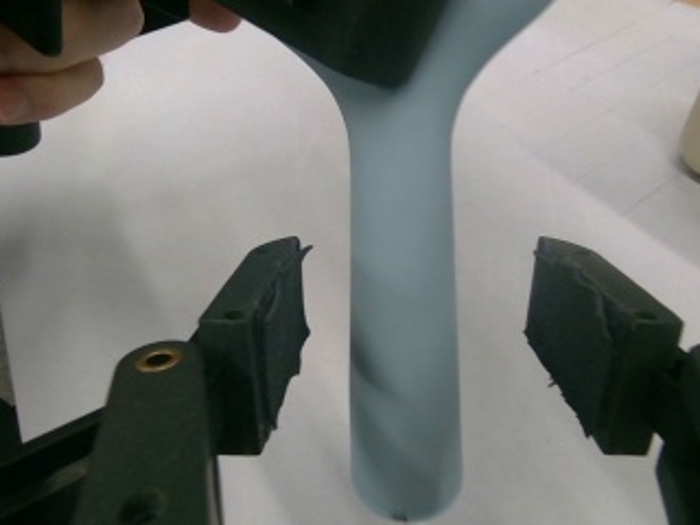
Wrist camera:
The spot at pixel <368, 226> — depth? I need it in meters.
Looks like 0.113 meters.

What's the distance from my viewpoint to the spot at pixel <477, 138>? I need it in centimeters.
Maybe 27.7 centimeters.

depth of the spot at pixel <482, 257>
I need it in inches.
Estimated at 8.7 inches.

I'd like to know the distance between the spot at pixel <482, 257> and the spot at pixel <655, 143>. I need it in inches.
It's about 5.1 inches.

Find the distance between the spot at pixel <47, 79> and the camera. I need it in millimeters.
Around 143 millimeters.

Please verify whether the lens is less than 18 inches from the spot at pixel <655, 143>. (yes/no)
Yes.

